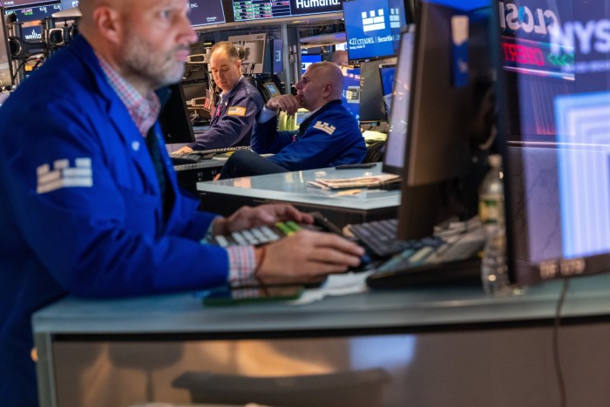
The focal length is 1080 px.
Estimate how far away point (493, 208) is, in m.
1.798
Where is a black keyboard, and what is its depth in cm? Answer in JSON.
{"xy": [201, 155], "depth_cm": 460.6}
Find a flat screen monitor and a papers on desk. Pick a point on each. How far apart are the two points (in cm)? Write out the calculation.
Flat screen monitor: pixel (399, 110), depth ≈ 253.1 cm
Papers on desk: pixel (353, 181), depth ≈ 301.0 cm
Offset in the image plane ≈ 18.0 cm
Depth offset = 301.0 - 253.1 = 47.9 cm
Total distance = sqrt(offset in the image plane^2 + depth offset^2) = sqrt(18.0^2 + 47.9^2) = 51.2 cm
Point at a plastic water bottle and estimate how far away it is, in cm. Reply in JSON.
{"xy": [494, 229], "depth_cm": 178.9}
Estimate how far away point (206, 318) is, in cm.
185.5
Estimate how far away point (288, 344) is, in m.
1.842
